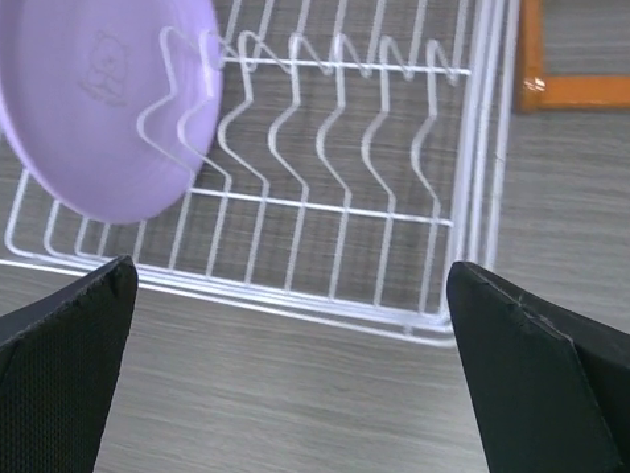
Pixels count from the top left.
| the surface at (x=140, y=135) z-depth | 13.6 inches |
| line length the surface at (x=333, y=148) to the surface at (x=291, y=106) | 1.9 inches |
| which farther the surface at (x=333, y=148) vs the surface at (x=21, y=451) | the surface at (x=333, y=148) |
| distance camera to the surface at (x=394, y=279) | 14.2 inches |
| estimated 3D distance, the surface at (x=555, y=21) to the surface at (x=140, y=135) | 12.1 inches |
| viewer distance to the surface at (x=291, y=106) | 15.6 inches |
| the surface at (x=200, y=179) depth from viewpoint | 15.8 inches |
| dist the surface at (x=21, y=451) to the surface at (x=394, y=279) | 11.5 inches |
